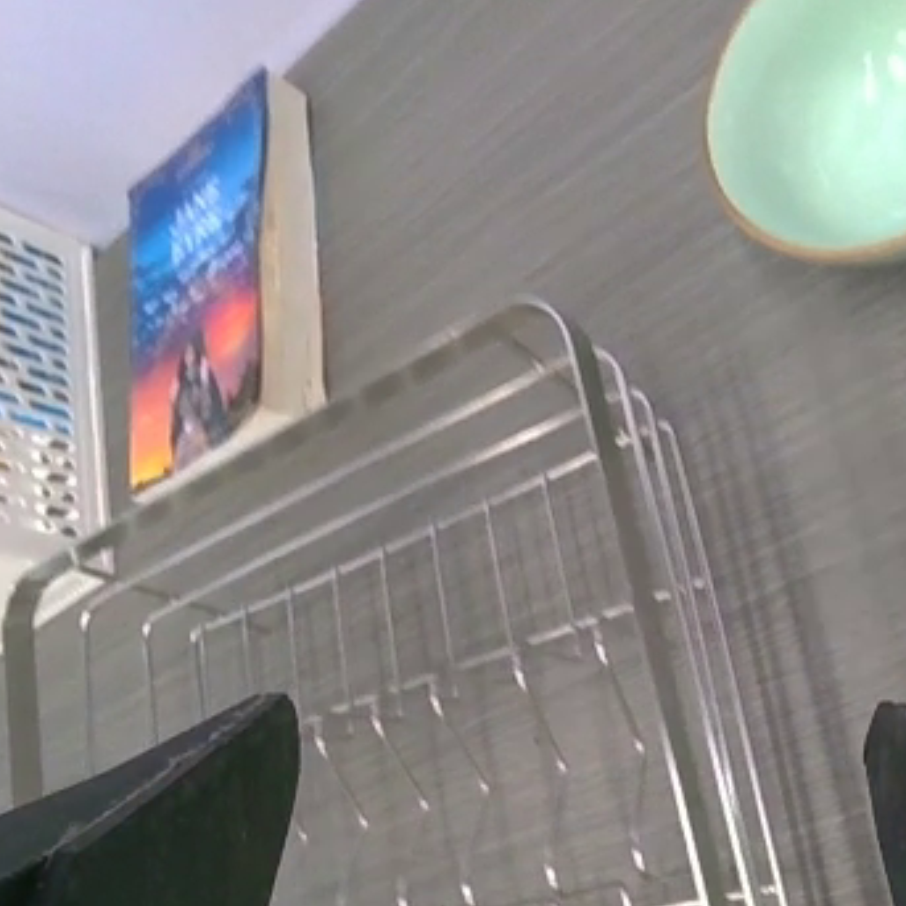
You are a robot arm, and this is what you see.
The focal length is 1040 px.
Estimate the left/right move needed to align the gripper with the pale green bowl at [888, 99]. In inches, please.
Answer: right by 3.9 inches
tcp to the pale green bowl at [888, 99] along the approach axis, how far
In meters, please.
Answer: 0.269 meters
